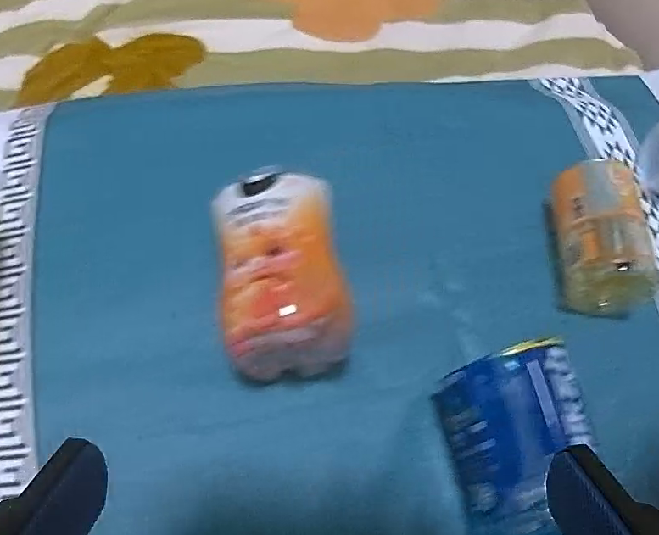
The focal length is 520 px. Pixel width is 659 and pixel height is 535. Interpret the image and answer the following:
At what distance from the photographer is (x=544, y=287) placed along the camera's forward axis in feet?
0.995

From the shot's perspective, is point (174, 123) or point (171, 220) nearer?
point (171, 220)

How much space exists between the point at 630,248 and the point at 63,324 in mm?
306

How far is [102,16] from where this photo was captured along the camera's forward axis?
61.7 cm

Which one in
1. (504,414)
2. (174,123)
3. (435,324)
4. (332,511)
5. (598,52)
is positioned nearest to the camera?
(504,414)

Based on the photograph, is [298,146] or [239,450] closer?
[239,450]

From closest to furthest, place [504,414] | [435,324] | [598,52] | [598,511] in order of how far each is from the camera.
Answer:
1. [598,511]
2. [504,414]
3. [435,324]
4. [598,52]

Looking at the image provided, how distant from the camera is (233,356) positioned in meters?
0.216

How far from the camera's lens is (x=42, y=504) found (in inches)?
3.03

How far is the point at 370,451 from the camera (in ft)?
0.794

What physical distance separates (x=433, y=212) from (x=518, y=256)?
60 mm

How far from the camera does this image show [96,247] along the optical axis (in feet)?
0.876

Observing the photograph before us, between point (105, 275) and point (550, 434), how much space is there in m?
0.230

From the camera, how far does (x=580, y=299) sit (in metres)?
0.284

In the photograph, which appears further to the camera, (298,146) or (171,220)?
(298,146)

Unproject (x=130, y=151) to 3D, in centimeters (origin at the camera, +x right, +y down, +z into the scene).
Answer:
(-12.2, -7.2, 29.9)

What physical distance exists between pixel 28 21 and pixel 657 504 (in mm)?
885

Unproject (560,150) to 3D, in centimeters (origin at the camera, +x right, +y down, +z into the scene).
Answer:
(17.4, -9.1, 36.4)

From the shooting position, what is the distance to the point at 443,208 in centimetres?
31.7

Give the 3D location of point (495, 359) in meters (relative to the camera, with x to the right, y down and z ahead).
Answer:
(0.070, 0.038, 0.211)

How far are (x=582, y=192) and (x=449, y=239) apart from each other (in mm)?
87

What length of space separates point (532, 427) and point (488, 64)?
600 mm

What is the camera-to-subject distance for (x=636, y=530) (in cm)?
7.1
